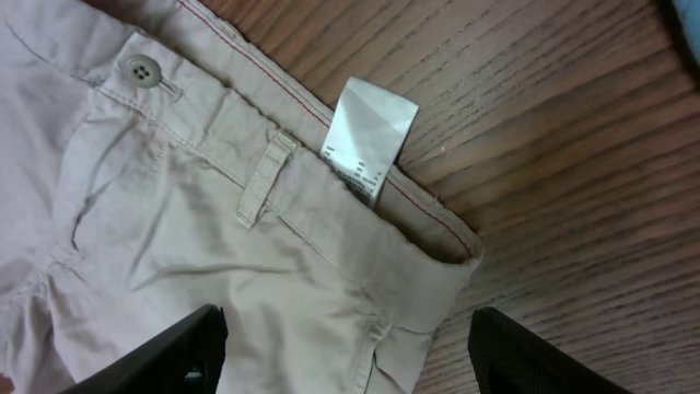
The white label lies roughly 9.7cm from the fingertips.
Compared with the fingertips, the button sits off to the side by 10.7cm left.
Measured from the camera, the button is 18.1cm away.
